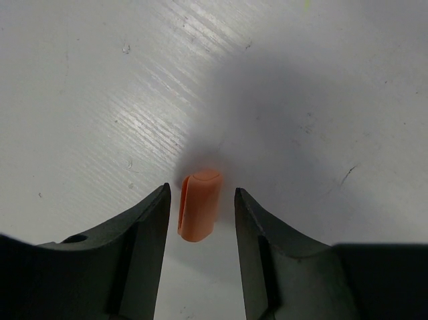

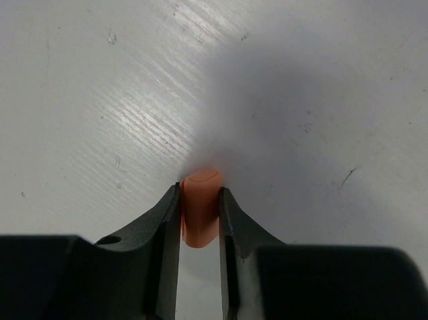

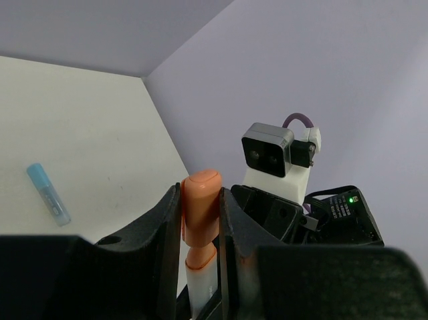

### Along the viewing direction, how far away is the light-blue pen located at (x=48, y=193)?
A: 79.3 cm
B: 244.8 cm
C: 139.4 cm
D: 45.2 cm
D

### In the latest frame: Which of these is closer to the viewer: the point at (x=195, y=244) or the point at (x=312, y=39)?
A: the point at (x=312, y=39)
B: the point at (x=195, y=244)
B

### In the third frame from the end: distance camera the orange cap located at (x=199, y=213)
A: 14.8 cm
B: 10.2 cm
A

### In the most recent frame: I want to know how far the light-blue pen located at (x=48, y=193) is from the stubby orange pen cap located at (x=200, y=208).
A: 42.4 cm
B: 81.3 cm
A

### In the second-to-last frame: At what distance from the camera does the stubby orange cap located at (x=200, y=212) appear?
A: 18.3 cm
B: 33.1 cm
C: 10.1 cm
C

